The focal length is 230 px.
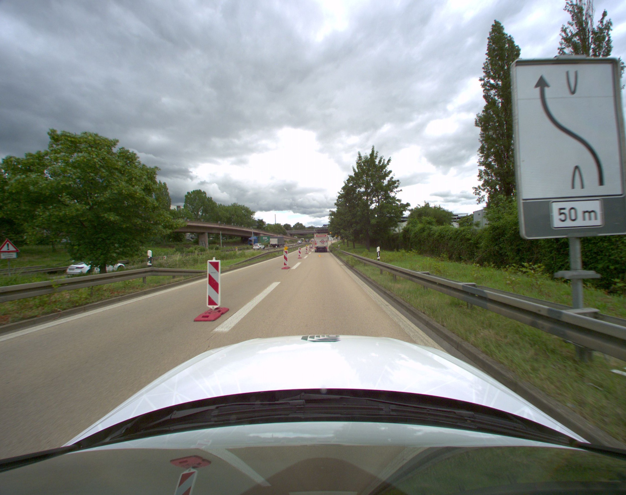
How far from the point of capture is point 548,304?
4.53m

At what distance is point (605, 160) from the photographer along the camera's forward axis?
2753 mm

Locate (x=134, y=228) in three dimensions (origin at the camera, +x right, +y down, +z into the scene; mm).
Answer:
(-10626, -1017, 13636)

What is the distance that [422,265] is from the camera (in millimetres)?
10856

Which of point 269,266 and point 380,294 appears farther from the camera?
point 269,266

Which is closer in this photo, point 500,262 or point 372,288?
point 372,288

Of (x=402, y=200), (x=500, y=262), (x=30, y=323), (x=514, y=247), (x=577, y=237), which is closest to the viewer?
(x=30, y=323)

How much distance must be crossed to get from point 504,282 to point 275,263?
16.9 m

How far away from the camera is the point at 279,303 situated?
6.54m

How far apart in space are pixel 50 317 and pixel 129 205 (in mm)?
9923

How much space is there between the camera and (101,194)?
37.1 feet

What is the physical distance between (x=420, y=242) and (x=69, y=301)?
23.4 meters

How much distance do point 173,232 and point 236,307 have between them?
10.7 metres

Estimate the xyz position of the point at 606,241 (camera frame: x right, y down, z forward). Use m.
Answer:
(8.85, -0.15, 7.18)

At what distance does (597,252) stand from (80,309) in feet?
49.1

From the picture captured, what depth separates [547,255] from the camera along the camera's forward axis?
8.95 m

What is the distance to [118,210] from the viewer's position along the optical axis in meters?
12.5

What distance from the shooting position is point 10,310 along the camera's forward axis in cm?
501

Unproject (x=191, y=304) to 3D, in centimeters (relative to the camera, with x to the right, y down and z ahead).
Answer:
(-349, 159, 651)

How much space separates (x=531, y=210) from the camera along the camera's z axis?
361 inches

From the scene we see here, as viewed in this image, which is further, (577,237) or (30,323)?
(577,237)

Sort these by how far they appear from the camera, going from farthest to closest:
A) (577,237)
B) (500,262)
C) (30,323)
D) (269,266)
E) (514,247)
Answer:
(269,266)
(500,262)
(514,247)
(577,237)
(30,323)

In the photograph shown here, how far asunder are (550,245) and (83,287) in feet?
50.1
